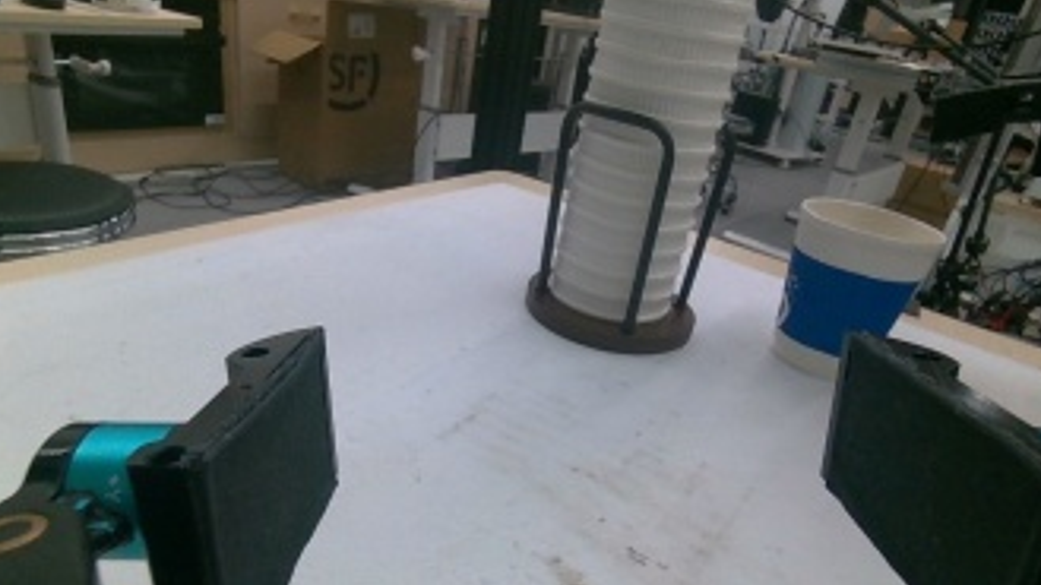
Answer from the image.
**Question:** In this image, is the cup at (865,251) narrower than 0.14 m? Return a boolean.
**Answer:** True

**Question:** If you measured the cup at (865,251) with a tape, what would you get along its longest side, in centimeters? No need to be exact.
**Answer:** Looks like 11 cm.

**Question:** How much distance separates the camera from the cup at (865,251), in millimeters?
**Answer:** I'd say 366 mm.

